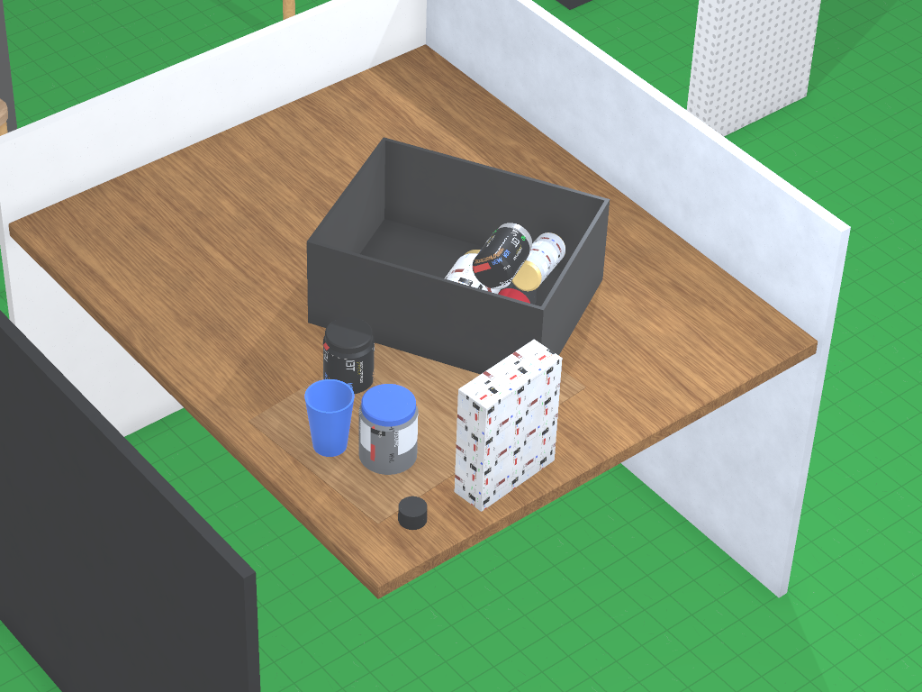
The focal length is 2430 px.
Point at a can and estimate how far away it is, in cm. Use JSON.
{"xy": [540, 261], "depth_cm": 389.4}
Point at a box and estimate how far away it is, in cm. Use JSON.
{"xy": [507, 424], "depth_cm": 356.7}
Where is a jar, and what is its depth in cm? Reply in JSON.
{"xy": [388, 429], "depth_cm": 362.5}
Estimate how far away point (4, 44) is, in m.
4.926
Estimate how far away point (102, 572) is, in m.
3.732
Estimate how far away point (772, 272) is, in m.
3.976
